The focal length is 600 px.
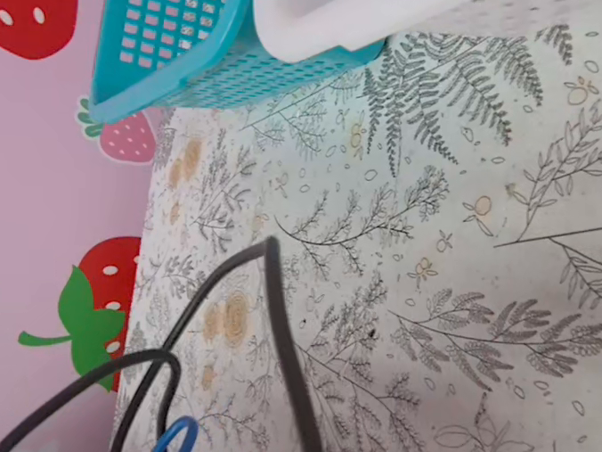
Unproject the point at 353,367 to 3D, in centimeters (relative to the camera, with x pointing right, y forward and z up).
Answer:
(2.8, 31.0, -6.9)

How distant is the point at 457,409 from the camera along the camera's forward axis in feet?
0.810

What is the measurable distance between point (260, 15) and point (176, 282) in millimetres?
354

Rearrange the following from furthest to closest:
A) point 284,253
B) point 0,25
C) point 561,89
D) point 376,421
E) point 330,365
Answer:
1. point 0,25
2. point 284,253
3. point 330,365
4. point 376,421
5. point 561,89

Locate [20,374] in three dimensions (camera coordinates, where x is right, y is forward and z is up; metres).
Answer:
(-0.291, 0.645, -0.146)

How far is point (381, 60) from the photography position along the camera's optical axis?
0.331 metres

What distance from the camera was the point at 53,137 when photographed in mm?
662

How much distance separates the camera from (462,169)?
26.5cm

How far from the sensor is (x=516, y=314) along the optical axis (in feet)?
0.753

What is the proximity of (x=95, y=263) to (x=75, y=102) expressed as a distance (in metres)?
0.167

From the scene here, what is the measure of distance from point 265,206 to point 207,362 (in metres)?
0.125

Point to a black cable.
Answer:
(290, 369)

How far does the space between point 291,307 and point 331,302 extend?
1.61 inches

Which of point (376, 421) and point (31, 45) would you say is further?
point (31, 45)

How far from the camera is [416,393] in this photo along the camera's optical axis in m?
0.268

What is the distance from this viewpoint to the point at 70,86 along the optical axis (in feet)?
2.205

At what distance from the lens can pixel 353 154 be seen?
34.0 centimetres

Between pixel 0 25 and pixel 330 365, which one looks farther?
pixel 0 25
